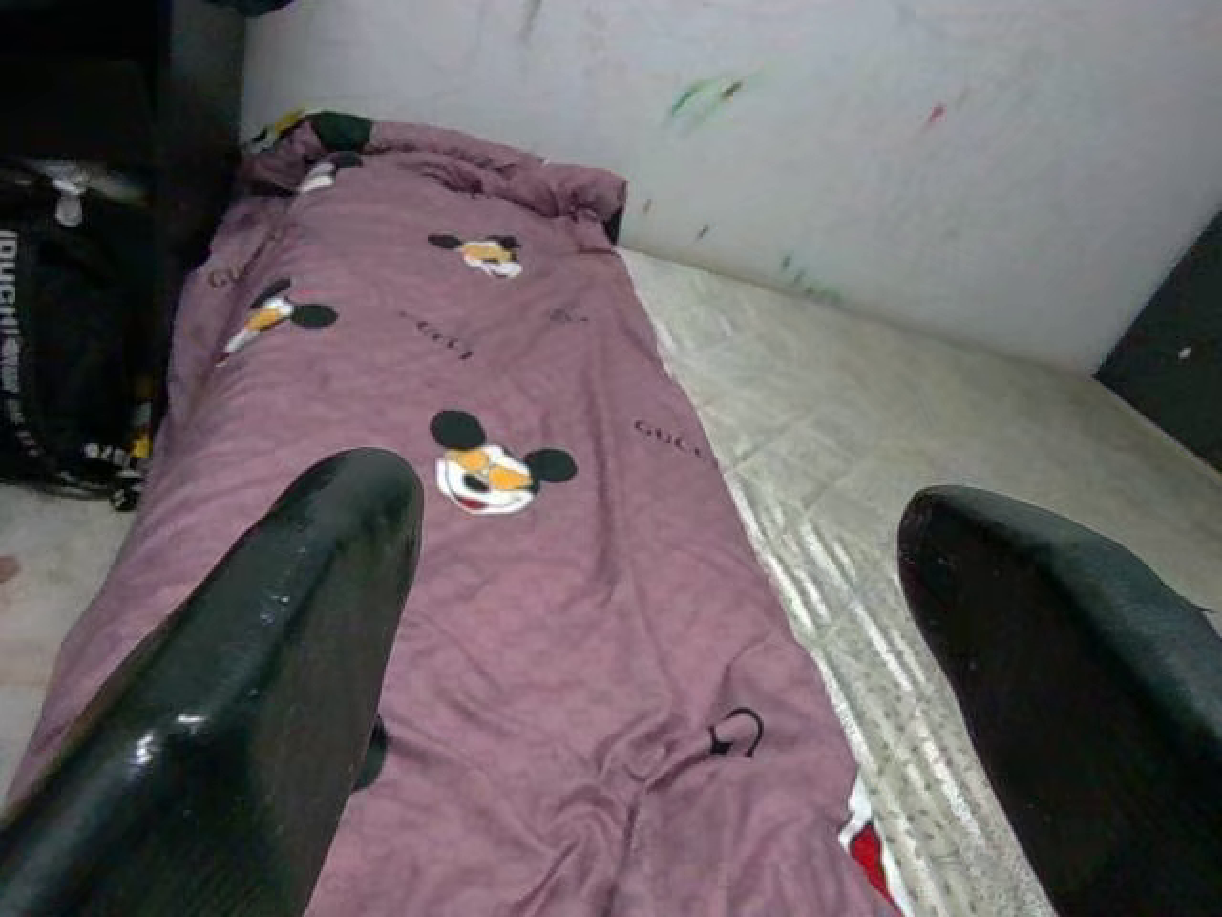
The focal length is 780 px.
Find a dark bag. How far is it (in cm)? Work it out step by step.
Location: (69, 310)
Edges: (70, 228), (70, 491)
Size in pixels = 491 - 228 = 263 px
Real size ≈ 33.6 cm
Depth = focal length · real size / size in pixels = 780 · 33.6 / 263 = 99.7 cm
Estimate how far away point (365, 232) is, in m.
1.006
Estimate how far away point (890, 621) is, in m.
0.750
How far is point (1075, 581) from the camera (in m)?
0.070
